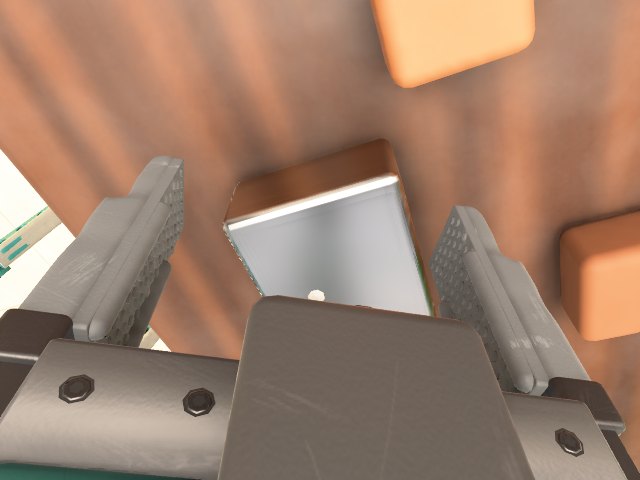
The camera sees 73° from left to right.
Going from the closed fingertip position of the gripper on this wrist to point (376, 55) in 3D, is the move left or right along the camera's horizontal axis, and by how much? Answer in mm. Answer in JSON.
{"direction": "right", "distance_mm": 22}

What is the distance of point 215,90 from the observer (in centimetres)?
16.7

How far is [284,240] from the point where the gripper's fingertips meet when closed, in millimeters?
17

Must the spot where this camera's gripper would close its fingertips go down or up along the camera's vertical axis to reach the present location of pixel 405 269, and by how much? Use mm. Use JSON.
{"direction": "down", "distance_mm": 21}

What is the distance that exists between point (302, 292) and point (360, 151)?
0.206ft

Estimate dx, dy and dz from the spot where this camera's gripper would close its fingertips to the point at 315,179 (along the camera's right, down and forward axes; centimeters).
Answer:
(0.0, -1.4, 0.7)

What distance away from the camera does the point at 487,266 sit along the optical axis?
0.127 metres

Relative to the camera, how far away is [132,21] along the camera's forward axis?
153 mm

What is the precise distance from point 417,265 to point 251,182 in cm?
7.7

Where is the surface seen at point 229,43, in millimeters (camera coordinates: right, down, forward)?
(-33, -71, 157)

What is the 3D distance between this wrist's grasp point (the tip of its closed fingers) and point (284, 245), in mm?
19

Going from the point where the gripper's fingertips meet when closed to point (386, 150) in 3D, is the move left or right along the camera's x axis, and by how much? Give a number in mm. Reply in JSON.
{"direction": "right", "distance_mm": 27}

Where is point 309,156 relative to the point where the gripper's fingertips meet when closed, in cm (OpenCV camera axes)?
(-0.3, -2.6, 2.5)

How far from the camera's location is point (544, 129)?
6.89 inches

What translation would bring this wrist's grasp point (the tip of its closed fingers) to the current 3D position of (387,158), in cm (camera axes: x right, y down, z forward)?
(2.6, -2.1, 0.2)

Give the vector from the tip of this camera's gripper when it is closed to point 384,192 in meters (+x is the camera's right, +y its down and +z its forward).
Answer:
(0.024, -0.008, -0.005)

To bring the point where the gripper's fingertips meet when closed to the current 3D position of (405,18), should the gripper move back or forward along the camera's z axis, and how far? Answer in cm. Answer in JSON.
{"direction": "back", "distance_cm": 3.2}

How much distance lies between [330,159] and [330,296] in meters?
0.057

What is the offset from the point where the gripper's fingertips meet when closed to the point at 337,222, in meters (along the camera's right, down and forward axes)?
(0.008, 0.003, 0.003)

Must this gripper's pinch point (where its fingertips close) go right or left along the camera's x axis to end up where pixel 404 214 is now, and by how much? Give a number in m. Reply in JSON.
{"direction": "right", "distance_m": 0.032}
